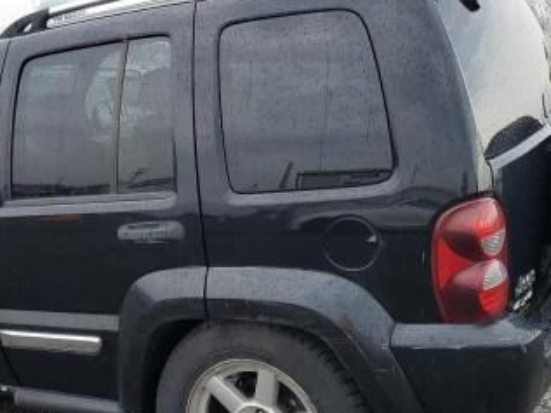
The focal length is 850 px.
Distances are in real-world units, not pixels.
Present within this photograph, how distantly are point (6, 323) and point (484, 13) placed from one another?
2.14 meters

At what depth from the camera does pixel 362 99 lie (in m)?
2.66

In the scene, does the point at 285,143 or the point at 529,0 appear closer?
the point at 285,143

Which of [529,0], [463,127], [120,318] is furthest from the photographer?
[529,0]

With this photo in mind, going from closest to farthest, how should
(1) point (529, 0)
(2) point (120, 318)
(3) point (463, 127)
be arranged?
(3) point (463, 127) → (2) point (120, 318) → (1) point (529, 0)

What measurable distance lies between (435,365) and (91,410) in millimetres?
1410

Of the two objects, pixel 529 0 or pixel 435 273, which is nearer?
pixel 435 273

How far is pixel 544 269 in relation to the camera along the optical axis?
2.99 m

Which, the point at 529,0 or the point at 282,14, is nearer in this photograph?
the point at 282,14

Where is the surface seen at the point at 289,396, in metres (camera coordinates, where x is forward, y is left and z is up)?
(2.87, -0.05, -0.65)

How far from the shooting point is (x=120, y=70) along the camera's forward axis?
311 centimetres

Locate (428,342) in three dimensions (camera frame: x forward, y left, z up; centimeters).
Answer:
(258, -45, -41)

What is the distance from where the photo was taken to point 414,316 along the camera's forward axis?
2615 mm

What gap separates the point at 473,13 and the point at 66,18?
158 cm

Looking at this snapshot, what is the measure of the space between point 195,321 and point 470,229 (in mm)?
992

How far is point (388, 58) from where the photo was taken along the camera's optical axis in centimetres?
263

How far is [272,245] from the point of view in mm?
2737

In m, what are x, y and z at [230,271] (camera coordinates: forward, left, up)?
(2.80, 0.15, -0.22)

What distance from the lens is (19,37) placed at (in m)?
3.43

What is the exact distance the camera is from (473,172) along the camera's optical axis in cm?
255

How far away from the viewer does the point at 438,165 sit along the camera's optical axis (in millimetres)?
2553

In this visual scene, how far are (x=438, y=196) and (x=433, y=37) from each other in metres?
0.48

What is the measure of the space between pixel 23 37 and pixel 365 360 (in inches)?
75.5
